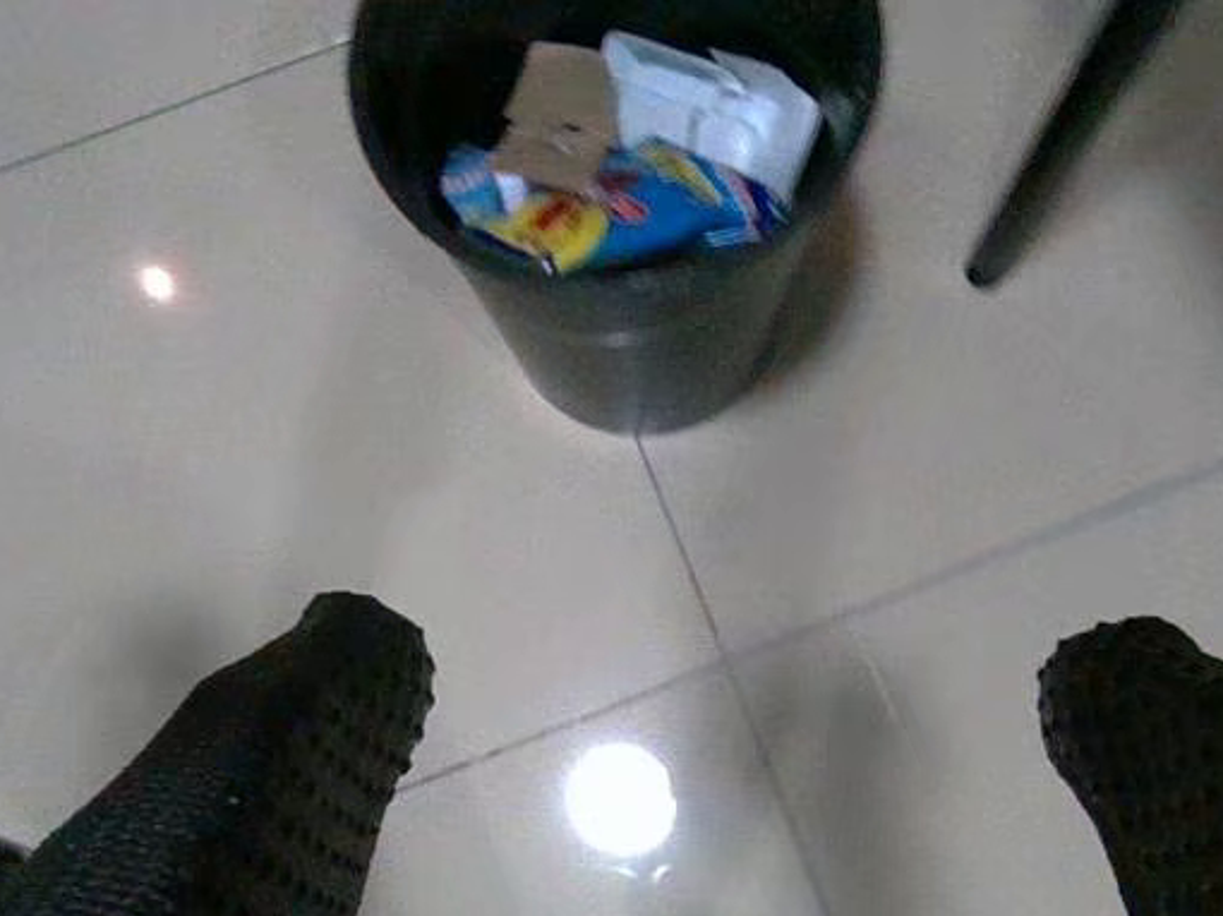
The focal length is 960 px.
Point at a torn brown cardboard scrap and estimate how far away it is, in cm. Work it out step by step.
Position in the image: (562, 109)
Edges: (509, 101), (615, 129)
Apparent size = sqrt((615 - 509)^2 + (129 - 101)^2) = 110 px
Physical size: about 6.1 cm
Depth = focal length * physical size / apparent size = 960 * 6.1 / 110 = 53.2 cm
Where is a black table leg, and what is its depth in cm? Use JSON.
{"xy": [1029, 205], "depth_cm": 60.5}
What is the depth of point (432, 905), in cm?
64.1
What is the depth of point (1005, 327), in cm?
69.6
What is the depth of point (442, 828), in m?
0.651
